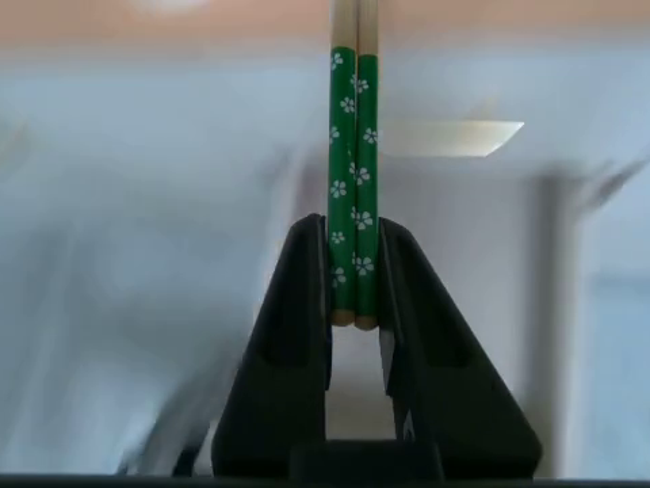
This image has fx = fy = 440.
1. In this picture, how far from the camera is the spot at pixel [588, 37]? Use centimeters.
It's about 26.9 centimeters away.
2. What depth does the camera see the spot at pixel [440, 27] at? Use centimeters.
The camera is 28.4 centimeters from the spot at pixel [440, 27].
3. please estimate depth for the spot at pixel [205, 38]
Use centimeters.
It's about 31.8 centimeters away.
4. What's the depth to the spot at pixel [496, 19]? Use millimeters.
About 272 millimeters.
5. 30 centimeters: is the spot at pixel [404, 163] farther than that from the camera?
yes
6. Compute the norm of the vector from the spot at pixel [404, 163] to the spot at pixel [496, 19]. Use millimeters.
Roughly 270 millimeters.
